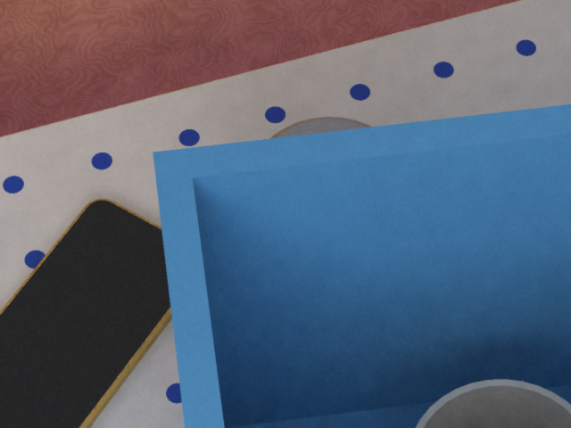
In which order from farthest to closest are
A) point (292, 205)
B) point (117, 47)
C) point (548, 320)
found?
point (117, 47), point (548, 320), point (292, 205)

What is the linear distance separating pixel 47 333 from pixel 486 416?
0.23m

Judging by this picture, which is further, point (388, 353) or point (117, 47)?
point (117, 47)

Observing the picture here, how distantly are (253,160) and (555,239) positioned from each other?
147 millimetres

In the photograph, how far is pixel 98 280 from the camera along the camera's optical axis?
0.96m

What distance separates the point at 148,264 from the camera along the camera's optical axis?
37.89 inches

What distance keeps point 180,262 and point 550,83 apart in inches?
14.59

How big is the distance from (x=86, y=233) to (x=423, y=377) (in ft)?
0.62

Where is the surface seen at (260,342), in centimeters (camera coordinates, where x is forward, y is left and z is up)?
(85.4, 1.1, -5.7)

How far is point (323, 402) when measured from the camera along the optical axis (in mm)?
912

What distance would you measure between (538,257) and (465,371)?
0.10m

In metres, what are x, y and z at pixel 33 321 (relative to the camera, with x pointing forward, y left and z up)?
(0.946, 0.123, -0.052)

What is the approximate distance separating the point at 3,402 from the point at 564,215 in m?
0.29

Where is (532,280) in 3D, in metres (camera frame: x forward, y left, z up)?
(0.839, -0.106, -0.029)

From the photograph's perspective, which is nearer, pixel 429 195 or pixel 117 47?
pixel 429 195

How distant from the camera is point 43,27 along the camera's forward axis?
45.86 inches

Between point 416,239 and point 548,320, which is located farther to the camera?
point 548,320

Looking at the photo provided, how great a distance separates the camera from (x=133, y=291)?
954 mm

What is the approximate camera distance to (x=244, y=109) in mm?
1022

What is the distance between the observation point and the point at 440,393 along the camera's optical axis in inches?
36.22

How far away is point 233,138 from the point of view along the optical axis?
3.321 ft

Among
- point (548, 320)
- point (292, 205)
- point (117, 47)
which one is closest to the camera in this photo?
point (292, 205)

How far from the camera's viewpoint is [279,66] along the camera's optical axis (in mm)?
1037
